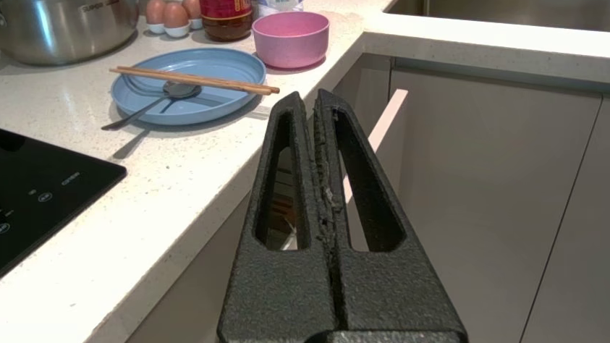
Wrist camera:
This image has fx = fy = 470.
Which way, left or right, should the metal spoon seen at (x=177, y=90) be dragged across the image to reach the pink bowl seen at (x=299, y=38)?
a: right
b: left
a
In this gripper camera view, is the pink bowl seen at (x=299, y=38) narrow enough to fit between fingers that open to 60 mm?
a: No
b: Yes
a
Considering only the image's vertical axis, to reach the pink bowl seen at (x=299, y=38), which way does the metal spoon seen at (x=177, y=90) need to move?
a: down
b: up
b
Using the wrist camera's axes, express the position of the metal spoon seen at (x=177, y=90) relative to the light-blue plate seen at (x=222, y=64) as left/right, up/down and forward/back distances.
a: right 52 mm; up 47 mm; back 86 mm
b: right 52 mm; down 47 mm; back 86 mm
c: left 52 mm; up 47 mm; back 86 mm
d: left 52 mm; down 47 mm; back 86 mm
d
